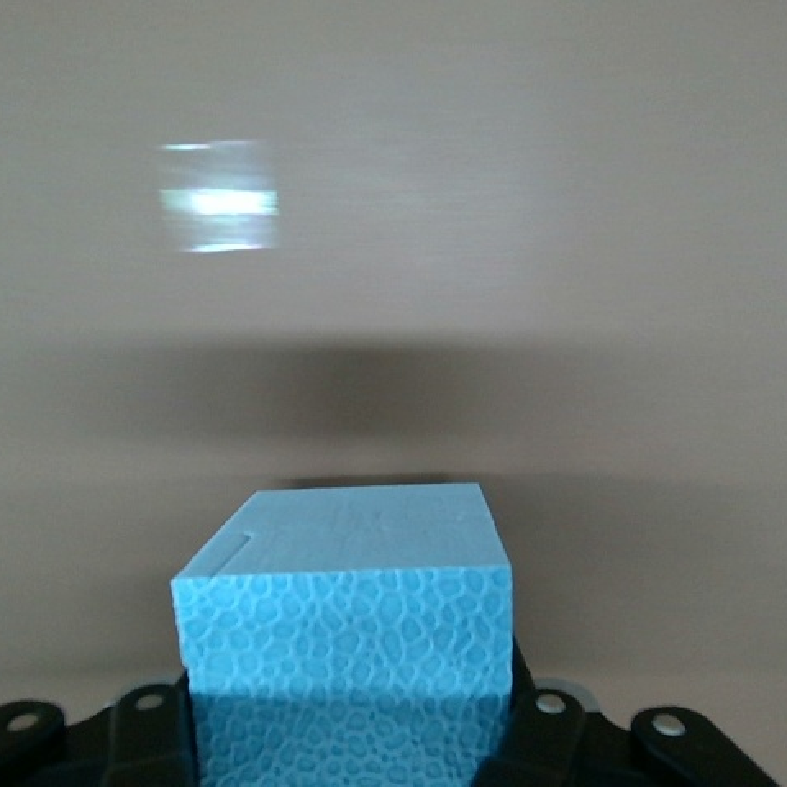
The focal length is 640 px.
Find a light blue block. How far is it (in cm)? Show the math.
Position in the image: (345, 614)
Edge pixels: (181, 643), (510, 633)
Apparent size = sqrt((510 - 181)**2 + (643 - 633)**2) = 329 px
Physical size ~ 5.9 cm
Depth = focal length * physical size / apparent size = 640 * 5.9 / 329 = 11.5 cm
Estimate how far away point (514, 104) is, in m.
0.17
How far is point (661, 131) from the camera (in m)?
0.18
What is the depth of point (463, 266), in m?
0.18
